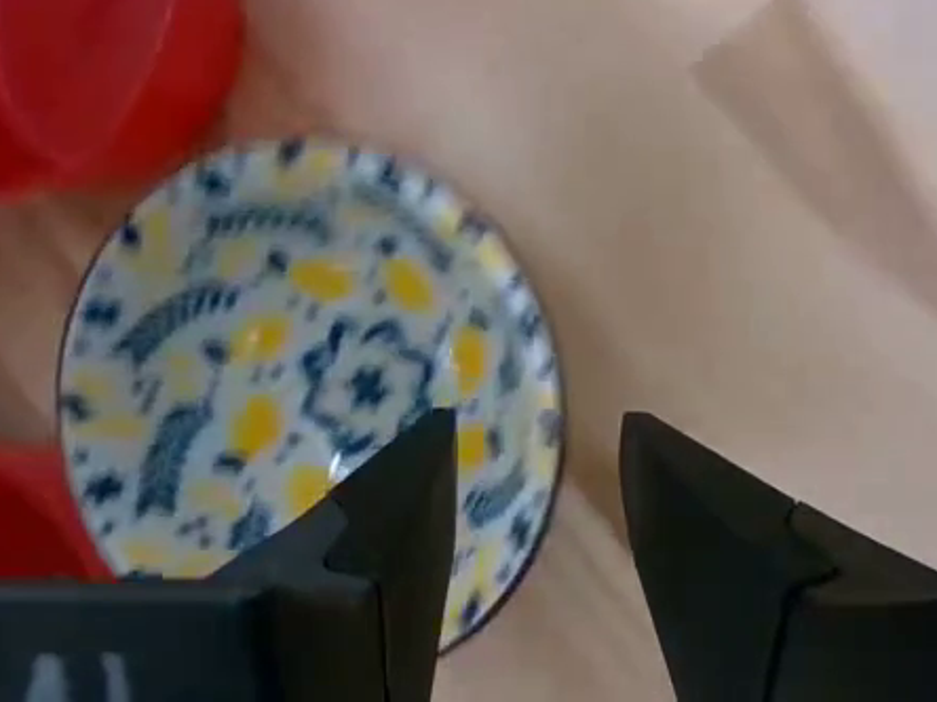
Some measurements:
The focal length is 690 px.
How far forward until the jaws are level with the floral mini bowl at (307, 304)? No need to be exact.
approximately 87 mm
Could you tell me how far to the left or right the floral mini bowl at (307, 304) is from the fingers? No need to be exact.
left by 62 mm
